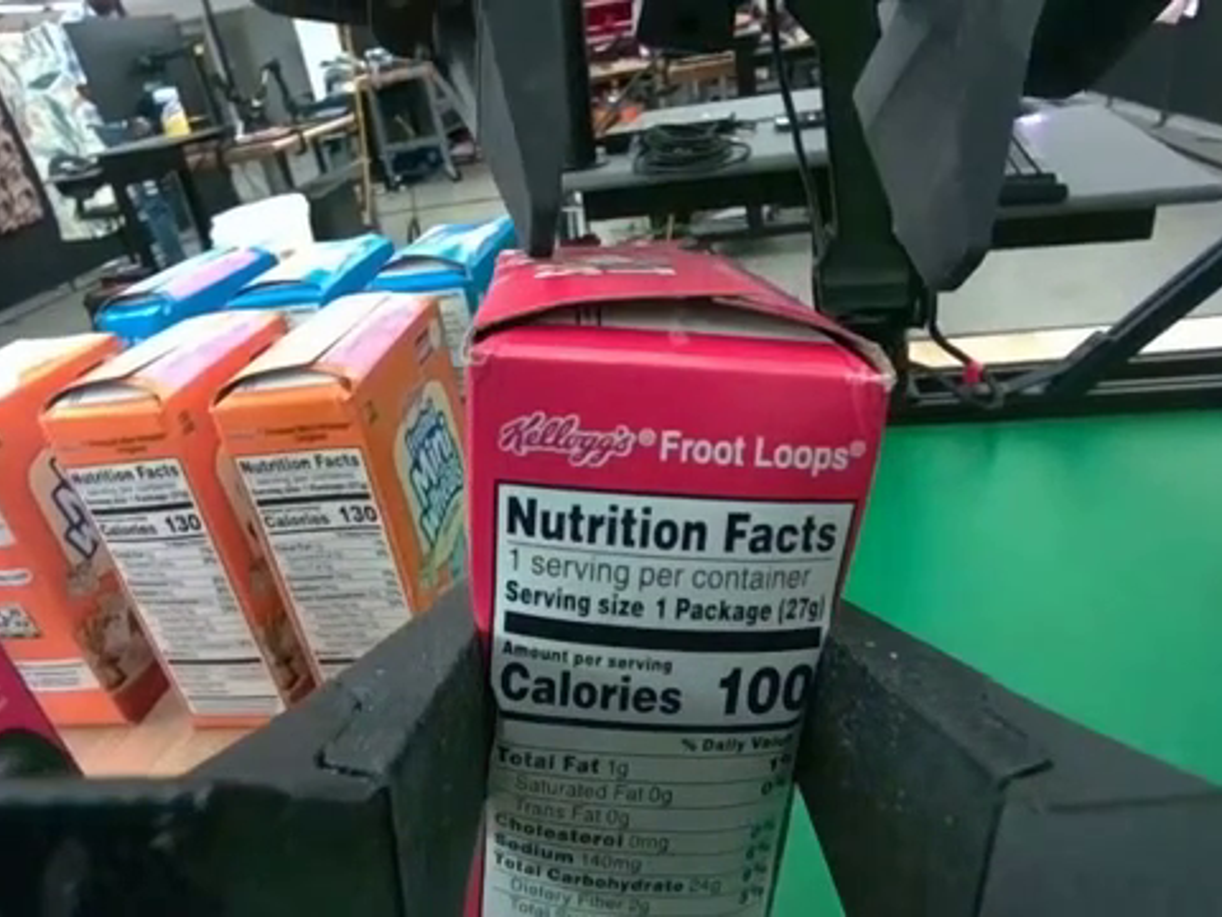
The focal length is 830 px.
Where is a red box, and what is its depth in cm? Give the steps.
Pixel: (675, 406)
Opposite edges: (471, 582), (840, 579)
Apparent span = sqrt((840 - 471)^2 + (582 - 579)^2) = 369 px
Actual span: about 3.8 cm
Depth = focal length * actual span / apparent span = 830 * 3.8 / 369 = 8.5 cm
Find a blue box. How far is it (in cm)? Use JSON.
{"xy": [189, 289], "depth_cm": 32.5}
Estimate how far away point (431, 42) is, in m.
0.160
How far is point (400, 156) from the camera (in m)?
5.377
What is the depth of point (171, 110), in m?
3.952
